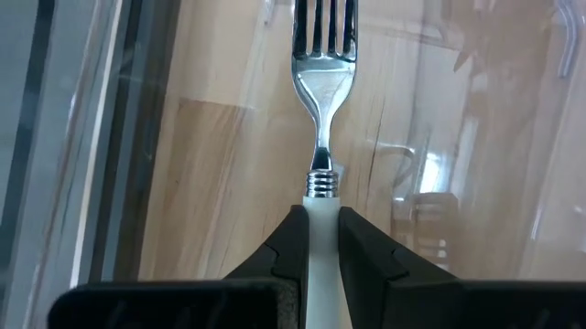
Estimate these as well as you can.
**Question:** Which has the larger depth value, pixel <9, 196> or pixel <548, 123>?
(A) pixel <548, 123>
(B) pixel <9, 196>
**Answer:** (B)

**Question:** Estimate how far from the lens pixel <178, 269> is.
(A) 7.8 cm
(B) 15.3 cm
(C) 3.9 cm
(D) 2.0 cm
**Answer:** (B)

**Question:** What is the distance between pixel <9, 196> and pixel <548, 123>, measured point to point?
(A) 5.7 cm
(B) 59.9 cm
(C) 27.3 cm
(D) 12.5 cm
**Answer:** (C)

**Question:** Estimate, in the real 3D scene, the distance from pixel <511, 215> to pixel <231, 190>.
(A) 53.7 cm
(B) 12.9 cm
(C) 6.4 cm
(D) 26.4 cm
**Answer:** (B)

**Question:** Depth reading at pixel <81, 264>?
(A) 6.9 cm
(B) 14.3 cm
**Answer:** (B)

